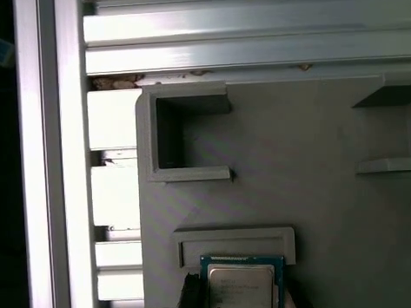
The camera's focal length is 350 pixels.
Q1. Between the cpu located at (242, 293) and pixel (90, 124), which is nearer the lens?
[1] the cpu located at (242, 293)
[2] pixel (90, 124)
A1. [1]

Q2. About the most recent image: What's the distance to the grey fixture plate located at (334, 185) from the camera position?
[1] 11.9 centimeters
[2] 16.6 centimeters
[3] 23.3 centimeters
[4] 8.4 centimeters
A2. [2]

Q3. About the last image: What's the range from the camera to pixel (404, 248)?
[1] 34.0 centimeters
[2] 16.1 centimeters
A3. [2]

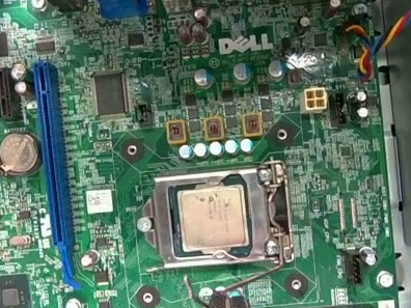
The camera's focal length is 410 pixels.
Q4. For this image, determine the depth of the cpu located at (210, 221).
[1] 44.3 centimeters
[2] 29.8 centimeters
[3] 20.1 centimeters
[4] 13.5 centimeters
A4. [3]

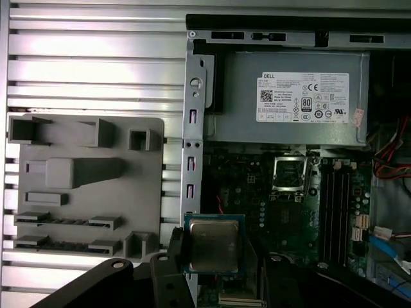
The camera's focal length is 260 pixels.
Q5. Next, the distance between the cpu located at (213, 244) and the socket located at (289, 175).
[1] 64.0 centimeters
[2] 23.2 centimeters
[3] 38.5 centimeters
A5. [2]

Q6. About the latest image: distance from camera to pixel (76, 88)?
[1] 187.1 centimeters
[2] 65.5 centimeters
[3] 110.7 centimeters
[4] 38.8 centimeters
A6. [4]

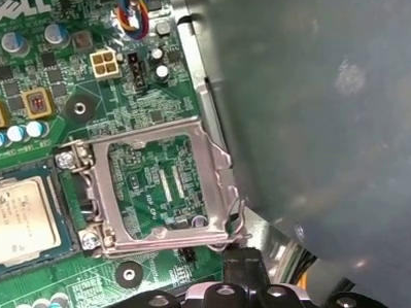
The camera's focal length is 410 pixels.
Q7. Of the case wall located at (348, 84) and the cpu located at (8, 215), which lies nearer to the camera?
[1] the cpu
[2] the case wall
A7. [2]

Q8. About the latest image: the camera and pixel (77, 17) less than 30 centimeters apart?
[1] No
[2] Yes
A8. [2]

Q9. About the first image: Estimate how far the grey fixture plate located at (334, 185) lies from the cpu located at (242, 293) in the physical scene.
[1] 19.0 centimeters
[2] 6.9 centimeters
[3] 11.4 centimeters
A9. [2]

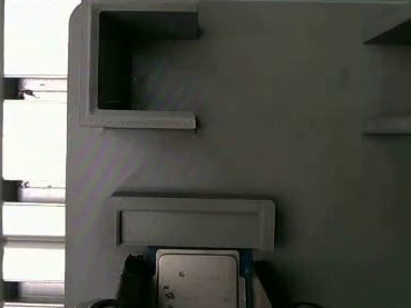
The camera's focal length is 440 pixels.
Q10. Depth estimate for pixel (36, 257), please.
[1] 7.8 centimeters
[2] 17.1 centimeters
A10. [2]

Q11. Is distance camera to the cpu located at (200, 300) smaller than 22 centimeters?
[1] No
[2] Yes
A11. [2]

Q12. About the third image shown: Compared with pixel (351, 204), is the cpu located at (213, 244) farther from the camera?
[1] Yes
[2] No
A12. [2]

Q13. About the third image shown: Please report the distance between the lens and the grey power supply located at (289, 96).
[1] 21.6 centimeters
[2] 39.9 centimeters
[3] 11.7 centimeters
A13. [1]

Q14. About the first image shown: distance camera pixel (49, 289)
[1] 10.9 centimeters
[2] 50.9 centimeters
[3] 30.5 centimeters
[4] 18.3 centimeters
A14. [4]

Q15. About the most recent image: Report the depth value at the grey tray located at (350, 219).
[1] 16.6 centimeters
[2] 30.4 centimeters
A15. [1]

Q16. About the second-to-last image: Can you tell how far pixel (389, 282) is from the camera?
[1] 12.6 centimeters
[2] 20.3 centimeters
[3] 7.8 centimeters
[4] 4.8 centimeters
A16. [3]

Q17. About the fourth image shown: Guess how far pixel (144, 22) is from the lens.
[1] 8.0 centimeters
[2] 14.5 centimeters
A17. [2]

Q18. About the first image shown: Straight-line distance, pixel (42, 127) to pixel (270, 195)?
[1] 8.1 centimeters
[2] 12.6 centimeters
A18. [2]

